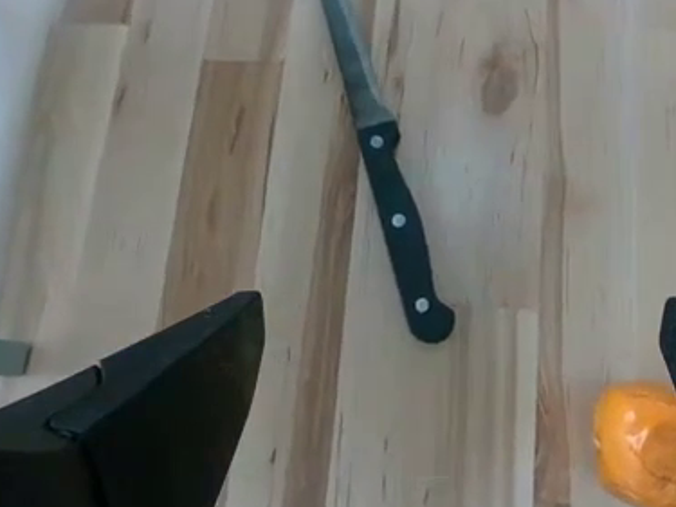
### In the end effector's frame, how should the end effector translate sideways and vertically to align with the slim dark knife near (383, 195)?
Left: 2.3 cm, down: 2.2 cm

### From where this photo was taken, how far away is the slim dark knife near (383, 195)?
26.9 cm

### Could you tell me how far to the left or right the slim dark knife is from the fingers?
Left: 2.3 cm

